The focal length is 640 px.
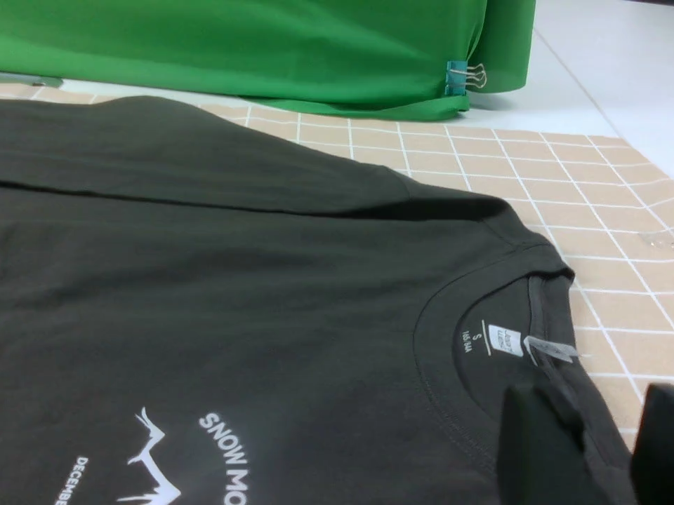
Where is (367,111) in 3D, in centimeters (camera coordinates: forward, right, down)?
(76.1, 3.7, -16.8)

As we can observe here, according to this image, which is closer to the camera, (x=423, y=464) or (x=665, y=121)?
(x=423, y=464)

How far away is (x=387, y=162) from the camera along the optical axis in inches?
22.73

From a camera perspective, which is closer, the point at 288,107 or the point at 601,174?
the point at 601,174

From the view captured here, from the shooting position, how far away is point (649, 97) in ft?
2.954

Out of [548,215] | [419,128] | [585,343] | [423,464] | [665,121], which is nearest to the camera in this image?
[423,464]

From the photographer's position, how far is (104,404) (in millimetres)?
314

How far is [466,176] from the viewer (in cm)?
56.7

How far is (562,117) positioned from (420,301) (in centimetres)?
50.3

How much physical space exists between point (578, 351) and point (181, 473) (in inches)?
9.05

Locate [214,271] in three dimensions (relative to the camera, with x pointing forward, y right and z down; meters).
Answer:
(0.413, -0.079, 0.012)

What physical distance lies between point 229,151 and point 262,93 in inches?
8.17

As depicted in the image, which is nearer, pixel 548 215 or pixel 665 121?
pixel 548 215

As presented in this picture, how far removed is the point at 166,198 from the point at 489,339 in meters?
0.260

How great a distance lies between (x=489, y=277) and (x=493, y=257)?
0.028 m

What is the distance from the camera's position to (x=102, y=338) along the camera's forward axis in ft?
1.158

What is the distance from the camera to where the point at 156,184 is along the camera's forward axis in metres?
0.500

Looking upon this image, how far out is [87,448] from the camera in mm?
291

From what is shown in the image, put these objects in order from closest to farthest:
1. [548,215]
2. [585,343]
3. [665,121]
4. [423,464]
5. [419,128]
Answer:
[423,464]
[585,343]
[548,215]
[419,128]
[665,121]

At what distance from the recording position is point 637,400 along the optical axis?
34.5 cm

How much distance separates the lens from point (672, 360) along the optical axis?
1.232 ft

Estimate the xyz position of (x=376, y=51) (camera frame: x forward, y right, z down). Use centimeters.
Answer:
(72.4, 4.5, -22.7)

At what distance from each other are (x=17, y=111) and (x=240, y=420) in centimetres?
42.3
